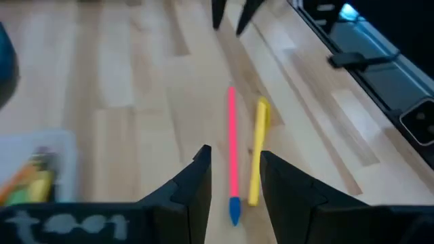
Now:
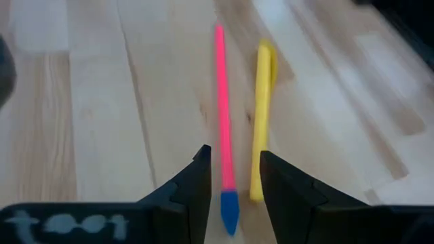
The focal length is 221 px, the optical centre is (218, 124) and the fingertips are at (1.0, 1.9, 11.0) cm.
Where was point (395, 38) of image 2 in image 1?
[361, 92]
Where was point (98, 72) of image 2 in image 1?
[152, 120]
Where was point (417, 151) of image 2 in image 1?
[371, 178]
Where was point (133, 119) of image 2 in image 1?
[174, 154]
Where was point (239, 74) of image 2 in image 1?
[244, 121]
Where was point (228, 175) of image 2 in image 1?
[234, 188]
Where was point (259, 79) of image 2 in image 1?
[257, 122]
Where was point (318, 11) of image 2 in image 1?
[304, 74]
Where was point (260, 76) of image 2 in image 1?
[258, 120]
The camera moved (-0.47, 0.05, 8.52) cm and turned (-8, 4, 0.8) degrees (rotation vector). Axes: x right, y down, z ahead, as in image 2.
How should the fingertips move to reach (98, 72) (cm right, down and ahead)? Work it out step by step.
Same point in image 1: (152, 120)
Lens distortion: small
Corrected for the turn = (152, 120) rotated by (8, -4, -0.8) degrees = (134, 89)
Parallax in x = 134 - 98 = 36 px
Pixels from centre = 134 - 218 = -84 px
Depth = (focal length * move right - pixels from centre * move ahead) / parallax = (221 * (-0.47) - (-84) * 8.52) / 36 = (-103.87 - (-715.68)) / 36 = 611.81 / 36 = 17.0 cm
Right of the camera = (x - centre x) * depth / focal length = (98 - 218) * 17.0 / 221 = -9.2 cm
Down from the camera = (y - centre y) * depth / focal length = (72 - 124) * 17.0 / 221 = -4.0 cm
From the fingertips = (right, down, depth) - fingertips = (-9.2, -4.0, 17.0) - (1.0, 1.9, 11.0) = (-10.2, -5.9, 6.0) cm
Is that point where the fingertips would close? no
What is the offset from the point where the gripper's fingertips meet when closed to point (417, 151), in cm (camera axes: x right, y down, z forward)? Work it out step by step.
Same point in image 1: (371, 178)
Lens distortion: small
Corrected for the turn = (371, 178) rotated by (8, -4, -0.8) degrees = (347, 143)
Parallax in x = 347 - 417 = -70 px
Pixels from centre = 347 - 218 = 129 px
Depth = (focal length * move right - pixels from centre * move ahead) / parallax = (221 * (-0.47) - 129 * 8.52) / (-70) = (-103.87 - 1099.08) / (-70) = -1202.95 / (-70) = 17.2 cm
Right of the camera ≈ 15.7 cm
Down from the camera ≈ 2.1 cm
From the fingertips = (right, down, depth) - fingertips = (15.7, 2.1, 17.2) - (1.0, 1.9, 11.0) = (14.7, 0.2, 6.2) cm
Is that point where the fingertips would close? no
